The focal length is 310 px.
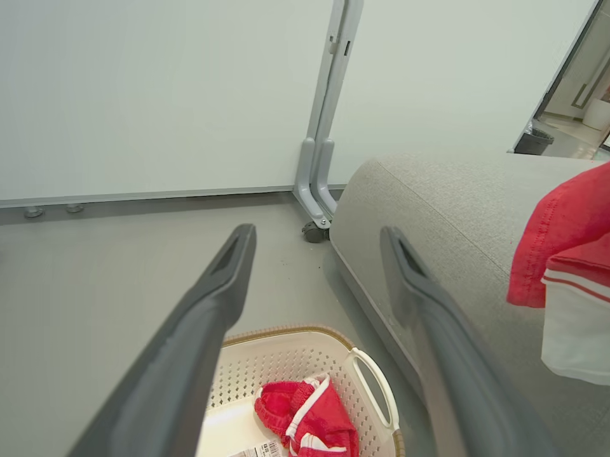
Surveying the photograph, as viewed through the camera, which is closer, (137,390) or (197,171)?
(137,390)

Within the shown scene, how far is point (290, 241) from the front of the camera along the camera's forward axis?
2.826ft

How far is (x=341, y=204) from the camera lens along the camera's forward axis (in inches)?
26.24

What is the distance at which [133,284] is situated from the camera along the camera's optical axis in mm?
651

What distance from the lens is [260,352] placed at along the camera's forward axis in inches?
18.31

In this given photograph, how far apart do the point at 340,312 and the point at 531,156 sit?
1.945 feet

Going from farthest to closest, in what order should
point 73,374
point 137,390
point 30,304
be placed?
point 30,304, point 73,374, point 137,390

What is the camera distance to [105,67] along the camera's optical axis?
1.934 feet

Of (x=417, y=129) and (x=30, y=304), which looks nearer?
(x=30, y=304)

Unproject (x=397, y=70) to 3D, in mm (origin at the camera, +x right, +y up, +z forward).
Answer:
(263, 449, 860)

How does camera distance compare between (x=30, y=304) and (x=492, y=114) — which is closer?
(x=30, y=304)

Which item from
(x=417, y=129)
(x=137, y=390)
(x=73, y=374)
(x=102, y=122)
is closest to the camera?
(x=137, y=390)

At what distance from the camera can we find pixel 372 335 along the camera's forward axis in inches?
26.28

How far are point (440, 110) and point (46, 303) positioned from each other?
1.167 metres

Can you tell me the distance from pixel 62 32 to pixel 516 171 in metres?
0.897

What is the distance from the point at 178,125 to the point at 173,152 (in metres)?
0.070

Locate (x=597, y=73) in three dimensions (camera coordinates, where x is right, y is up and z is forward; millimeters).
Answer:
(3500, 1856, 3453)

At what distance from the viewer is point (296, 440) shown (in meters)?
0.425

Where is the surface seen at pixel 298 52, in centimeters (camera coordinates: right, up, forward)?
(-1.6, 42.2, 72.5)

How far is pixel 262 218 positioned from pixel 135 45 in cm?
51.1

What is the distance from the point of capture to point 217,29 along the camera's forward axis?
2.067ft

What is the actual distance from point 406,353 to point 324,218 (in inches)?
17.64

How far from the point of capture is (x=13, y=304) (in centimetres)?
55.9
